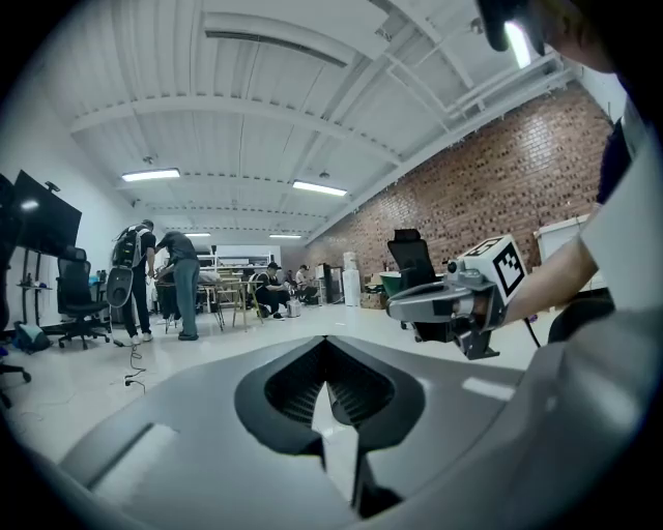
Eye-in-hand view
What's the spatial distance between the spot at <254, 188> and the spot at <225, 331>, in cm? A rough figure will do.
284
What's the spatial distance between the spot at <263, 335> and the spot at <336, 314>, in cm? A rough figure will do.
145
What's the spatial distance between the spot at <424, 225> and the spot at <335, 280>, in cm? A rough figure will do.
268
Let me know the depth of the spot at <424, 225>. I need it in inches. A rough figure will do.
94
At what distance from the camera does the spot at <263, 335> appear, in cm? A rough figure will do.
175
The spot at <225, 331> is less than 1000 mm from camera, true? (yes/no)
no
